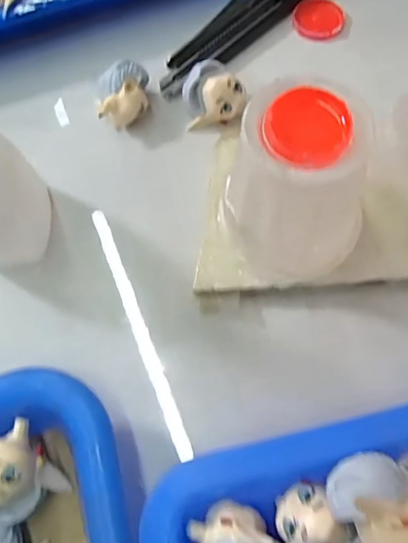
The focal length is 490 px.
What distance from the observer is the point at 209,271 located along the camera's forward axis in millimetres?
195

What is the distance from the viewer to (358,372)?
18.7 cm

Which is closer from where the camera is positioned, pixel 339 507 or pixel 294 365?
pixel 339 507

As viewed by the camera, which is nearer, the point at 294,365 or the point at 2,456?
the point at 2,456

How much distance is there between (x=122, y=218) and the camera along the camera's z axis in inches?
8.56

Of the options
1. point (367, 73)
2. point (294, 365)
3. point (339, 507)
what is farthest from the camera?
point (367, 73)

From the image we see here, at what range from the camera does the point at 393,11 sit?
24.8cm

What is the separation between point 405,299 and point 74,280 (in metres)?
0.14

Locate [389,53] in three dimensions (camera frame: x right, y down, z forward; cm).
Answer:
(9.3, -11.0, 24.0)

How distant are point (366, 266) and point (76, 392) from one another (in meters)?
0.12

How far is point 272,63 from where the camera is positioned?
24.0 centimetres

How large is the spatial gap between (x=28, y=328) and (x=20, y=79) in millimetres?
126

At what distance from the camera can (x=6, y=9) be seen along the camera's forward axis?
21.9 cm

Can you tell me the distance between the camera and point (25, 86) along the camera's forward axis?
0.787 feet

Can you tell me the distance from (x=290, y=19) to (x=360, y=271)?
0.14m

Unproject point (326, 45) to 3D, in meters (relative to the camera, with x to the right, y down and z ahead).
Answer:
(0.062, -0.114, 0.240)

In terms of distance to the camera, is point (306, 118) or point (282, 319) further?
point (282, 319)

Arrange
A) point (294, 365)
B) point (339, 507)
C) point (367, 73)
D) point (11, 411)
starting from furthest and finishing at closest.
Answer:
point (367, 73) → point (294, 365) → point (11, 411) → point (339, 507)

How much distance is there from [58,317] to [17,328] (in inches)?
0.68

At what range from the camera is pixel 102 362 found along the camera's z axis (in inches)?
7.74

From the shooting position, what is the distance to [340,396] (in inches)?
7.22

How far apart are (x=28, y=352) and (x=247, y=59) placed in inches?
6.73

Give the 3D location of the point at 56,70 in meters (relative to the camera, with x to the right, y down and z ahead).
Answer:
(-0.075, -0.102, 0.241)
